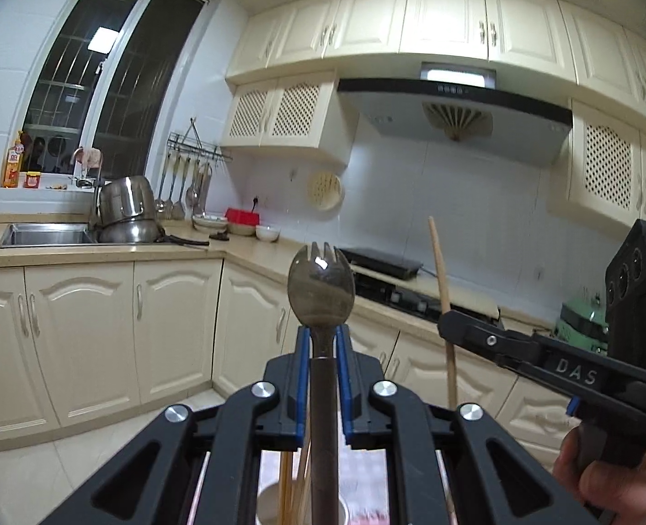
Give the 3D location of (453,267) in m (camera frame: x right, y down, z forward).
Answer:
(0.633, 0.025, 1.268)

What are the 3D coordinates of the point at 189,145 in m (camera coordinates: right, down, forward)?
(-0.789, -0.694, 1.426)

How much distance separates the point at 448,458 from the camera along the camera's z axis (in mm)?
60

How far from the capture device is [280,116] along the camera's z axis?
53.25 inches

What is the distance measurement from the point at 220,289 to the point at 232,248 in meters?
0.200

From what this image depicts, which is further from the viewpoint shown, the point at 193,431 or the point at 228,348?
the point at 228,348

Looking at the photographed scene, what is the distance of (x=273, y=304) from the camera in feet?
3.509

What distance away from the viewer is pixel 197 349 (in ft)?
3.948

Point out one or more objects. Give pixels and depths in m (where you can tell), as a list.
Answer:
- stove (408,294): 0.976 m
- sink (45,234)
- metal spork (321,285): 0.134 m

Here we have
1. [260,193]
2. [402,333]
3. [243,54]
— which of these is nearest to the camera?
[402,333]

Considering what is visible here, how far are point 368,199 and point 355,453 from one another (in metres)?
1.290

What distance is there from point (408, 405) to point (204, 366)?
143.8 cm

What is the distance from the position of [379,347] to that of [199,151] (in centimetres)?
146.8

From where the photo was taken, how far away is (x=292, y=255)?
1.442m

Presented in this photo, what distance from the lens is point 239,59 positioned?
1.377 meters

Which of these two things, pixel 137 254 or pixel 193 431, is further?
pixel 137 254

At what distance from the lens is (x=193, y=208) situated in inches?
62.56

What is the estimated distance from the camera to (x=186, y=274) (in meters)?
1.058
